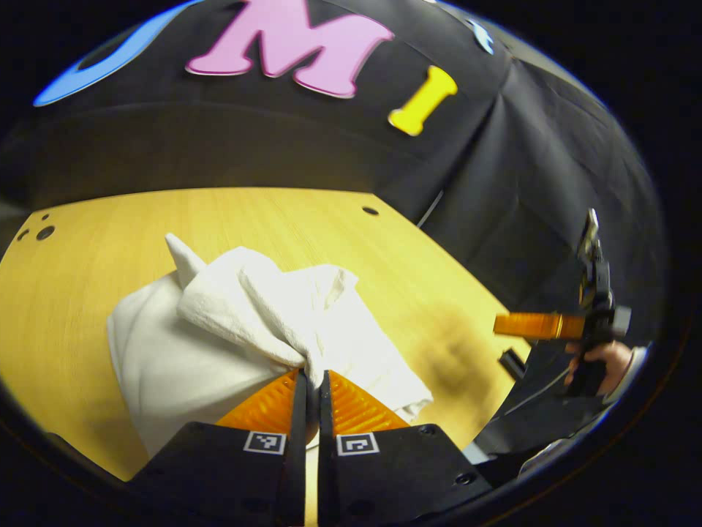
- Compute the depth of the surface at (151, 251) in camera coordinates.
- About 26.5 cm
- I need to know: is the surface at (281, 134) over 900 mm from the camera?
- No
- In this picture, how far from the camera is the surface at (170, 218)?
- About 33.6 cm
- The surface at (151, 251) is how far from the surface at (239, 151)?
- About 28.4 cm
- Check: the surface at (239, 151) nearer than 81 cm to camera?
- Yes
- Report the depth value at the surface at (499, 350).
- About 35.2 cm
